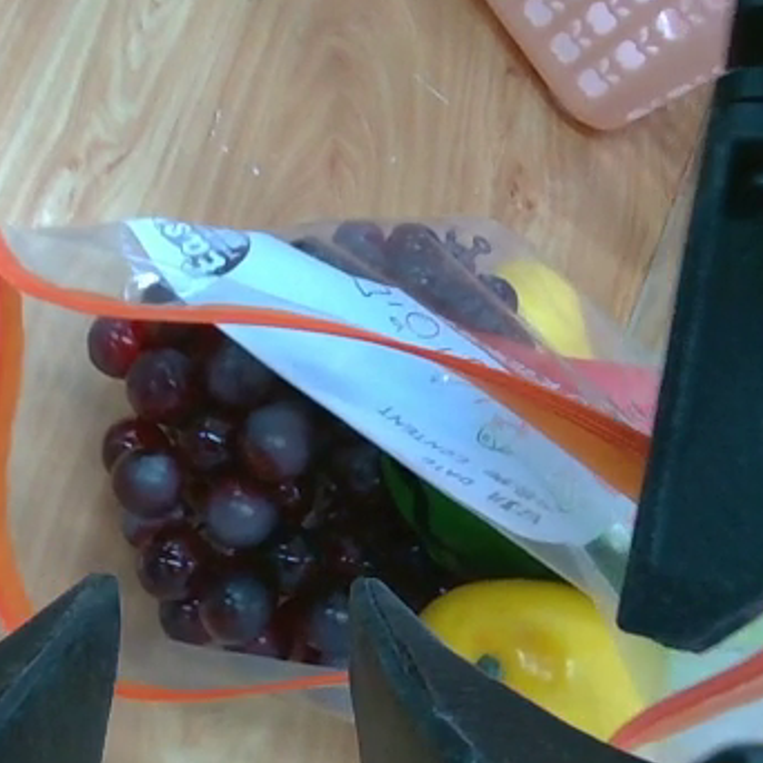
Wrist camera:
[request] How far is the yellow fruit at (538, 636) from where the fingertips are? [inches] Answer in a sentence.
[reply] The fingertips are 3.8 in from the yellow fruit at (538, 636).
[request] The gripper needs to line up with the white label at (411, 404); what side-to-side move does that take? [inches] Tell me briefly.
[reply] Probably 1.5 in to the right.
